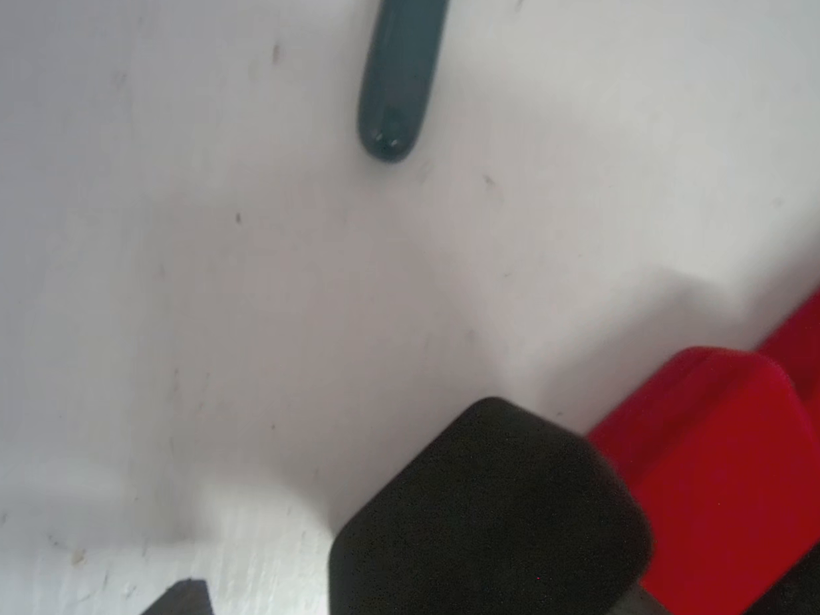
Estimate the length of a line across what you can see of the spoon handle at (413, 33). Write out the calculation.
True size ≈ 1.6 cm
Edges: (374, 25), (441, 39)
Size in the image = √((441 − 374)² + (39 − 25)²) = 68 px
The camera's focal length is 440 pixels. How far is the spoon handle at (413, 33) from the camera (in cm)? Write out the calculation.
Depth = focal length × true size / size in the image = 440 × 1.6 / 68 = 10.4 cm
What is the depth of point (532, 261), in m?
0.12
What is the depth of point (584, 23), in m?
0.12
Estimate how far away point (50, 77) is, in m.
0.10
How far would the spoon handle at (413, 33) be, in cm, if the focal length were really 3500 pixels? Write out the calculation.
Depth = focal length × true size / size in the image = 3500 × 1.6 / 68 = 82.4 cm
